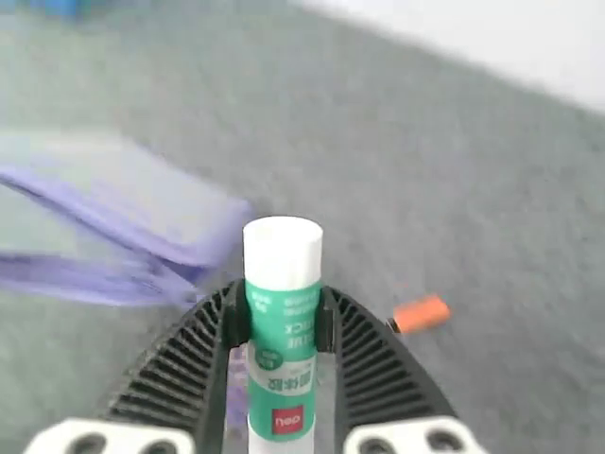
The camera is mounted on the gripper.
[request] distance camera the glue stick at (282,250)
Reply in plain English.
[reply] Close to 11.5 cm.
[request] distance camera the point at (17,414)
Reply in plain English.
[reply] Close to 28.1 cm.
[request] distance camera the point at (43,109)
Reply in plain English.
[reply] Close to 42.3 cm.
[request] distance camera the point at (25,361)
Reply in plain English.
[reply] Close to 29.9 cm.
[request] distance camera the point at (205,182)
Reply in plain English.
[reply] Close to 38.3 cm.
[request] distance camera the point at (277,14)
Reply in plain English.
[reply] Close to 50.7 cm.
